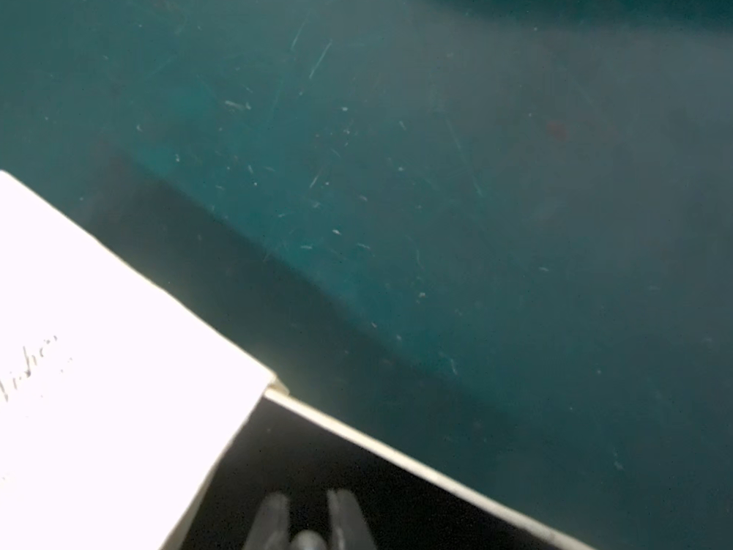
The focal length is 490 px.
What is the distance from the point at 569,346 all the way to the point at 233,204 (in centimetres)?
10.2

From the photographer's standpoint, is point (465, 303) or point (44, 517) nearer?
point (44, 517)

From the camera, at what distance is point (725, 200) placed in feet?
0.542

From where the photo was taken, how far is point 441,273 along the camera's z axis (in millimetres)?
147

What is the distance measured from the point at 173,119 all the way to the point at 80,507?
110 mm

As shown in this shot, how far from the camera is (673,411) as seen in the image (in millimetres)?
143

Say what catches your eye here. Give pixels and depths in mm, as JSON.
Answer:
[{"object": "tabletop", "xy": [419, 157], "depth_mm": 158}, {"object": "cream cardboard box", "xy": [7, 423], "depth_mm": 90}]

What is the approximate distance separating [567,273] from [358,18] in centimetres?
10.5

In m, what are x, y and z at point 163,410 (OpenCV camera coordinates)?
(-0.040, 0.025, 0.094)

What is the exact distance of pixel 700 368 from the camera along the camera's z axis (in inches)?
5.83

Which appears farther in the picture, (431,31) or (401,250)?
(431,31)

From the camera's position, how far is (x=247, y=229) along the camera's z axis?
0.472 feet

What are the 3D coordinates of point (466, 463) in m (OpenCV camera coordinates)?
(0.024, 0.044, 0.132)

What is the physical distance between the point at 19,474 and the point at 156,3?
0.151m

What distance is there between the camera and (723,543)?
135 mm

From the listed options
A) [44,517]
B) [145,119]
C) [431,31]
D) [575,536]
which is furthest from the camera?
[431,31]

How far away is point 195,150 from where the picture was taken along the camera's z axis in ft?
0.493

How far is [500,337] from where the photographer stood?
5.64 inches
